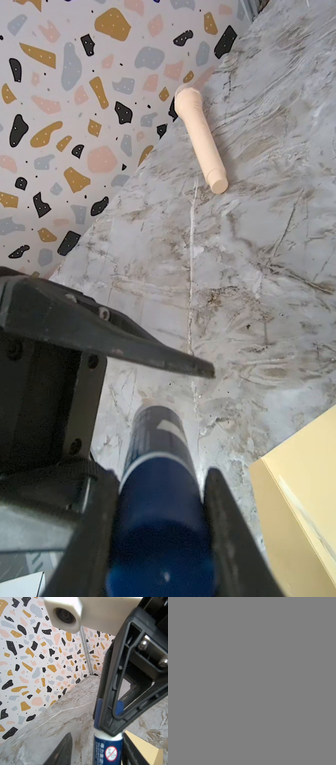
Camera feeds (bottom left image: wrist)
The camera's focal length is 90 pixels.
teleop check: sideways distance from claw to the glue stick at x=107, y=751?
Right: 0.009 m
